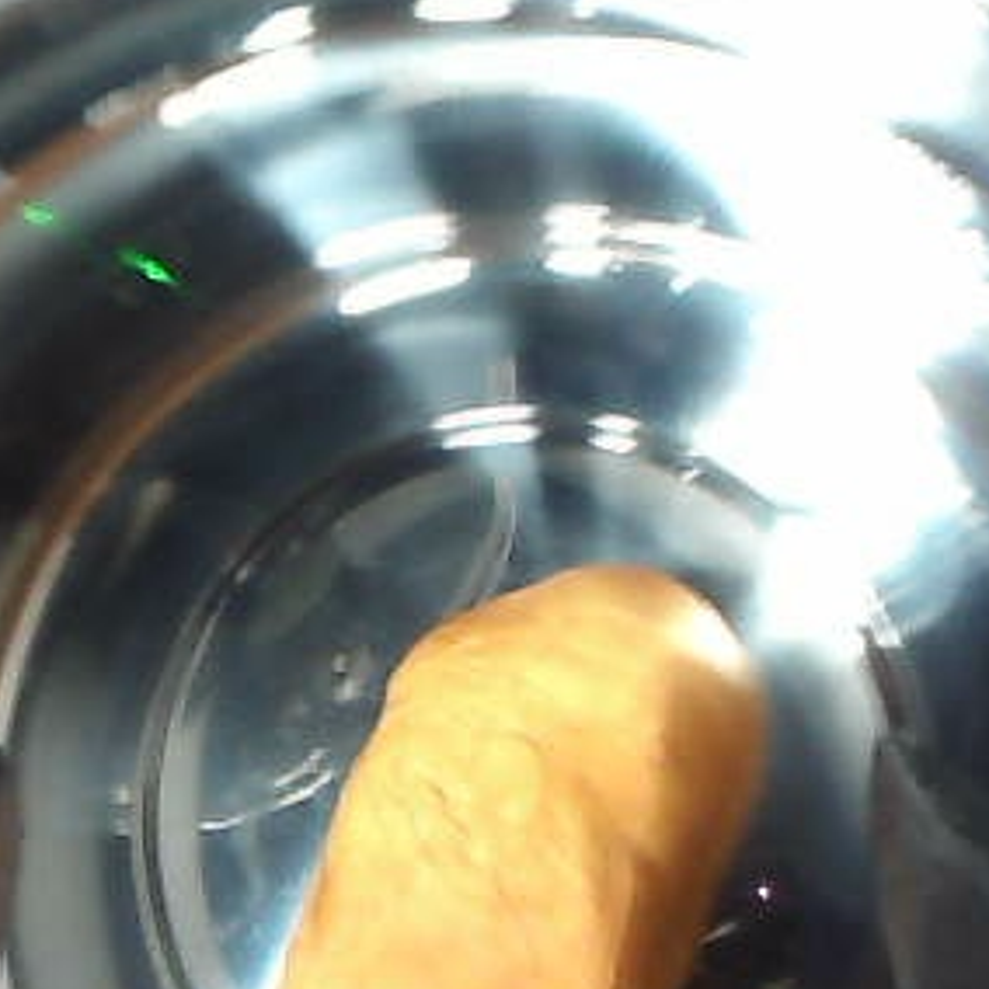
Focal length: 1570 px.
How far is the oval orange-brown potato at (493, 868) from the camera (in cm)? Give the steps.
Real size ≈ 5.3 cm
Edges: (339, 809), (693, 946)
Size in the image = √((693 − 339)² + (946 − 809)²) = 380 px
Depth = focal length × real size / size in the image = 1570 × 5.3 / 380 = 21.9 cm
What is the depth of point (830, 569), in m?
0.27
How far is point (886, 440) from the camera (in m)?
0.25
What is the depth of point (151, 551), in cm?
29.3
